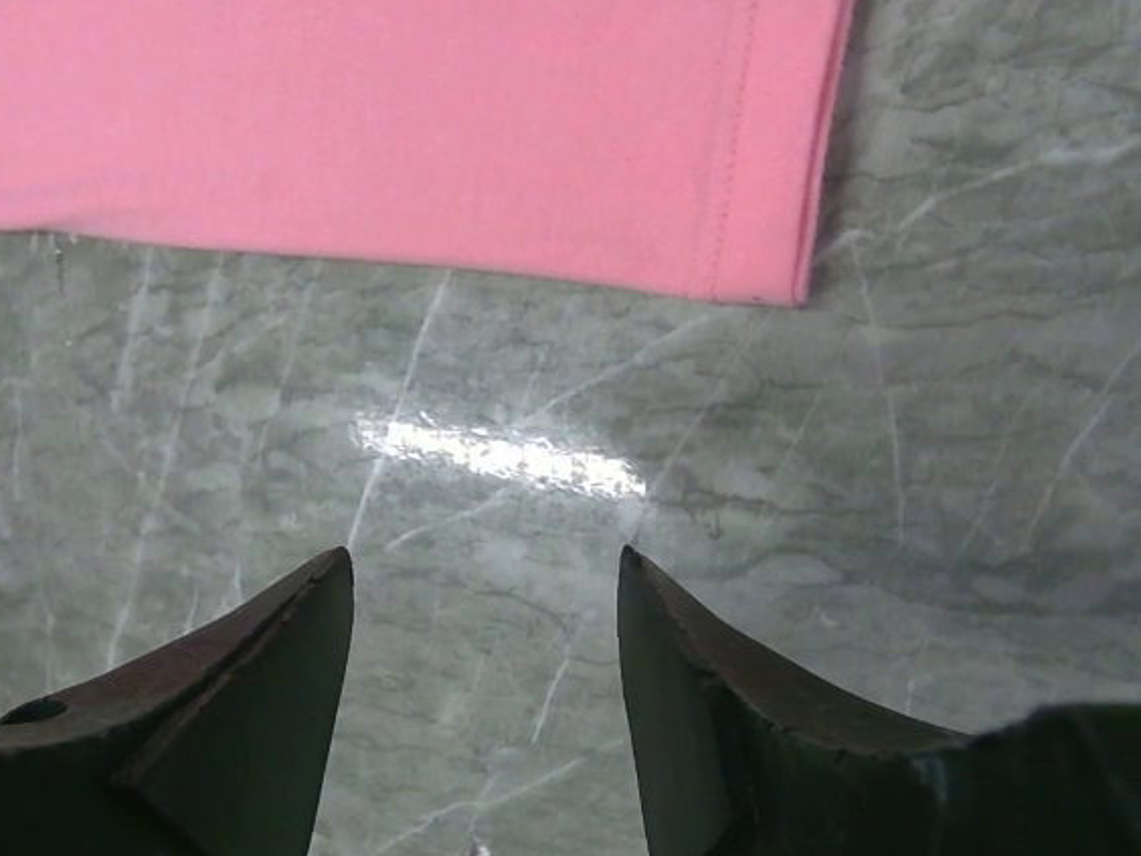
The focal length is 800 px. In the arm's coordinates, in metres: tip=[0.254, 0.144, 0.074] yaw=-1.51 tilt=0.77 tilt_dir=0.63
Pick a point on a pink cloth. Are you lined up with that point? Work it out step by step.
Pink cloth: pixel (603, 136)
Spot straight below the gripper: (607, 489)
Offset right in the image ~ -0.002 m
Offset up in the image ~ 0.084 m
Image right, in the arm's axes = (cos(yaw), sin(yaw)) = (cos(-1.51), sin(-1.51)) = (0.061, -0.998)
Image up, in the arm's axes = (-sin(yaw), cos(yaw)) = (0.998, 0.061)
Move = offset right * image right + offset up * image up = -0.002 * (0.061, -0.998) + 0.084 * (0.998, 0.061) = (0.084, 0.007) m
Goal = tip + move = (0.254, 0.144) + (0.084, 0.007) = (0.338, 0.151) m
Length of the move = sqrt(0.084**2 + 0.007**2) = 0.084 m
Lined up (within 0.02 m)? 0.084 >= 0.02, so no
